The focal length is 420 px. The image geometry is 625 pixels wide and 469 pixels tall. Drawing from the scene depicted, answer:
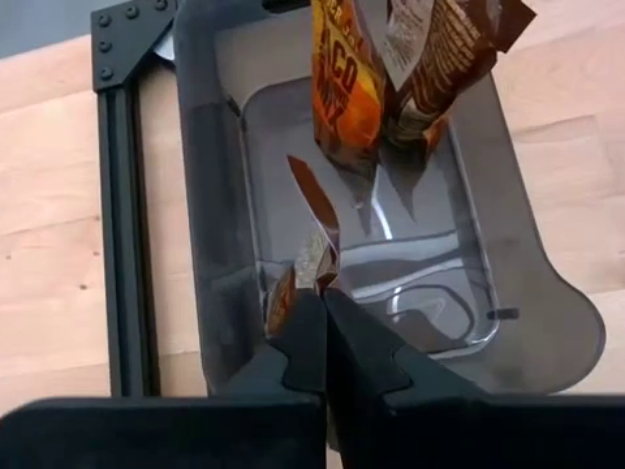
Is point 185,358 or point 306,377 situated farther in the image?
point 185,358

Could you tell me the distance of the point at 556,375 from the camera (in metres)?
0.215

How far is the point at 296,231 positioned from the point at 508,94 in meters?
0.142

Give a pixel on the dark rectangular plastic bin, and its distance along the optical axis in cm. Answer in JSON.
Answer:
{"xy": [533, 282], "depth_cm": 22.5}

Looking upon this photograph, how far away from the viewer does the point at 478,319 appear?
22.3cm

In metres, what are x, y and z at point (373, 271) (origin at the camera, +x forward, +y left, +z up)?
(0.233, -0.032, -0.020)

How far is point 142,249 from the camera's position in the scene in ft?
0.801

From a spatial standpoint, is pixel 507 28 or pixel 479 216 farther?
pixel 479 216

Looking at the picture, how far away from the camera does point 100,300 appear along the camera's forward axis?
0.811 ft

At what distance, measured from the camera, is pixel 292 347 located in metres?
0.072

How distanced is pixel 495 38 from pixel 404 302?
0.133 metres

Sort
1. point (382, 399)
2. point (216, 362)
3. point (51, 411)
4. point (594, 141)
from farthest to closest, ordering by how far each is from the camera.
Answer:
point (594, 141) → point (216, 362) → point (382, 399) → point (51, 411)

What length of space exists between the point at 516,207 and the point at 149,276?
0.685 feet

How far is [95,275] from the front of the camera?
25.1 centimetres

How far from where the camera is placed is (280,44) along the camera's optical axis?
0.879 feet

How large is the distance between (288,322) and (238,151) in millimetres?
191

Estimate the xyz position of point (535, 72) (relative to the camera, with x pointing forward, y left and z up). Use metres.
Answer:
(0.248, -0.125, 0.091)

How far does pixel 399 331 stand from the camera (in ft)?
0.736

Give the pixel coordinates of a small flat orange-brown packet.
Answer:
[320, 209]
